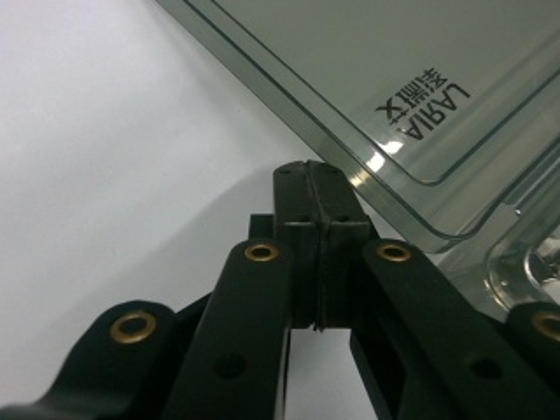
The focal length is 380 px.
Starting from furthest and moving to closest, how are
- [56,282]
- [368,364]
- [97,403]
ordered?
1. [56,282]
2. [368,364]
3. [97,403]

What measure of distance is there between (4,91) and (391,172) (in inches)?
4.44

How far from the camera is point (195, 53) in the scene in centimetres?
12.4

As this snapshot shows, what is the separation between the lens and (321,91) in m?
0.108

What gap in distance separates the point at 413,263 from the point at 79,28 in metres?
0.122

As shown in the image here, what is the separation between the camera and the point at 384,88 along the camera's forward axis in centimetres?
11.0

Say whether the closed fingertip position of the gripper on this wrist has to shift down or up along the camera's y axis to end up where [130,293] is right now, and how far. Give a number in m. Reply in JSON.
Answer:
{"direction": "down", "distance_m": 0.020}

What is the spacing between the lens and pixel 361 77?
0.113 meters

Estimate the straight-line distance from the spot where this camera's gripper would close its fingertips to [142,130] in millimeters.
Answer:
57

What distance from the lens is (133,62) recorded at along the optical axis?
4.70 inches

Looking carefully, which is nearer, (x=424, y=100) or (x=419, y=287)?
(x=419, y=287)

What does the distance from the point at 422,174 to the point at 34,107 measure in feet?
0.367

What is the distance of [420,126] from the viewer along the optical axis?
0.106 meters

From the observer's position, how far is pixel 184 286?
10.2 cm

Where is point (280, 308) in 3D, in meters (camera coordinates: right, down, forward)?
(0.000, 0.016, 0.062)

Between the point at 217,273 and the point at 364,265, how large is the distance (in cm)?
4.5

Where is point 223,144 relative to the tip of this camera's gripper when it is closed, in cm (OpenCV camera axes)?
(-2.7, -2.2, 0.4)

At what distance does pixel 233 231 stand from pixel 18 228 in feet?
0.186

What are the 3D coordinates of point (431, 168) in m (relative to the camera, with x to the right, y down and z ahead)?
(0.040, -0.011, 0.101)

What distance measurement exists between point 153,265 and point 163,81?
0.058 meters

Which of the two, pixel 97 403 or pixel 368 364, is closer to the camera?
pixel 97 403

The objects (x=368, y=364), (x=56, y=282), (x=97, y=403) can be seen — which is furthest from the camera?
(x=56, y=282)

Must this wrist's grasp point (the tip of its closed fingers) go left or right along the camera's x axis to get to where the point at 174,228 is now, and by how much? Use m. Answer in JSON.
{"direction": "left", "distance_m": 0.039}

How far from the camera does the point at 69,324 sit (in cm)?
9.5

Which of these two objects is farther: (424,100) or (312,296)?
(424,100)

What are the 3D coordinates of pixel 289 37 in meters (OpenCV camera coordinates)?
(0.003, -0.055, 0.120)

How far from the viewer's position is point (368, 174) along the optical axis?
0.099m
